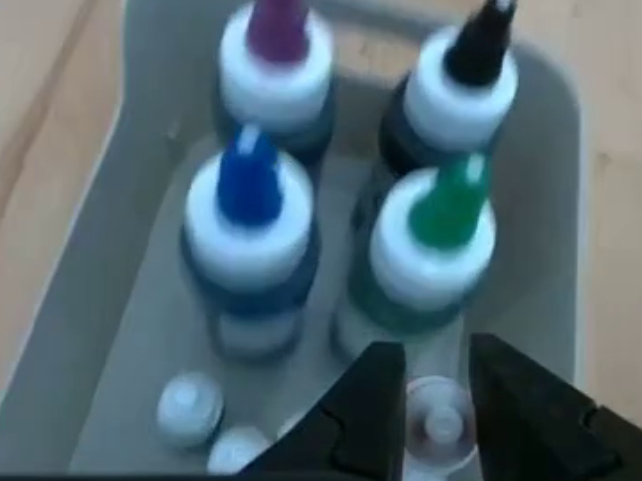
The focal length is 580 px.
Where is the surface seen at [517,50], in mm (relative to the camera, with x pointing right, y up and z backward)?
(59, 57, -171)

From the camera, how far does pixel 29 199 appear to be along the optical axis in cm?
23.0

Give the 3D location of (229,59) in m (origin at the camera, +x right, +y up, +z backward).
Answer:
(-0.021, 0.042, -0.139)

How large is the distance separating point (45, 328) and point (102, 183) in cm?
4.4

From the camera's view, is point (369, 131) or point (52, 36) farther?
point (52, 36)

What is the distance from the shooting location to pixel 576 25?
0.29 metres

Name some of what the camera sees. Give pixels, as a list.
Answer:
- small pale bottle (439, 422)

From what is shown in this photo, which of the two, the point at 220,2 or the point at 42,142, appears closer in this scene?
the point at 220,2

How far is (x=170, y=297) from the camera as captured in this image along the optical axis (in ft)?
0.71

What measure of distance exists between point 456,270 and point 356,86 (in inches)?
4.30

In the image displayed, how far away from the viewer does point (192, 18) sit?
0.595 feet

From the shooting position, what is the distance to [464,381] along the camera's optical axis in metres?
0.21

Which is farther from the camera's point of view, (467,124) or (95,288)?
(95,288)

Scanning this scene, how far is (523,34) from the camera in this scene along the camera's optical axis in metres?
0.29

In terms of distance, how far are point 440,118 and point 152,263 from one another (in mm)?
125

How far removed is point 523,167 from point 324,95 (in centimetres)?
7.2

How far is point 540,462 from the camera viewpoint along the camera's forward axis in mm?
66

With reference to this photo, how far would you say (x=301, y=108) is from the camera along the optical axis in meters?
0.14
